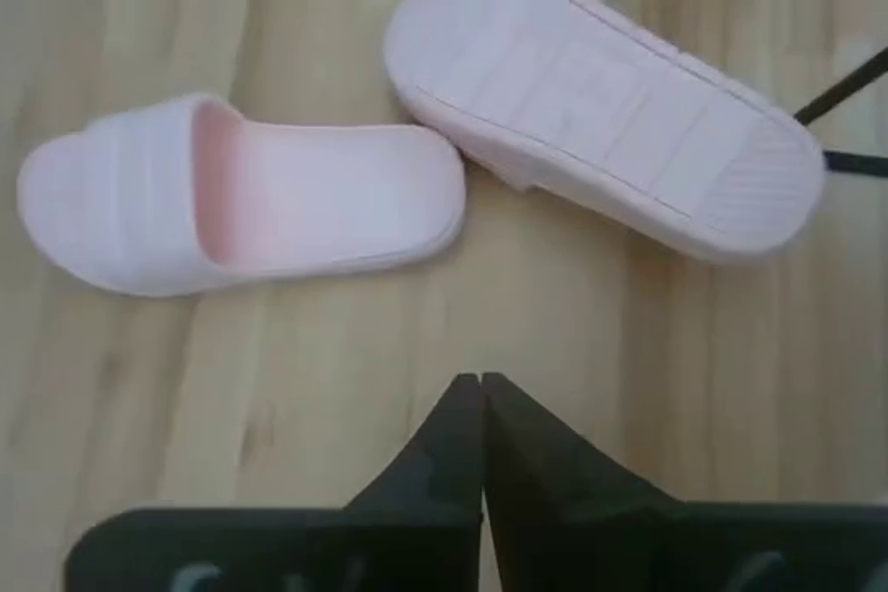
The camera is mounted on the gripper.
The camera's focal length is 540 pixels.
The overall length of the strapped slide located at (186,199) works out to 24.4 cm.
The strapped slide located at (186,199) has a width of 9.7 cm.
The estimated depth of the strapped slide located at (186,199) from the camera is 26.0 cm.
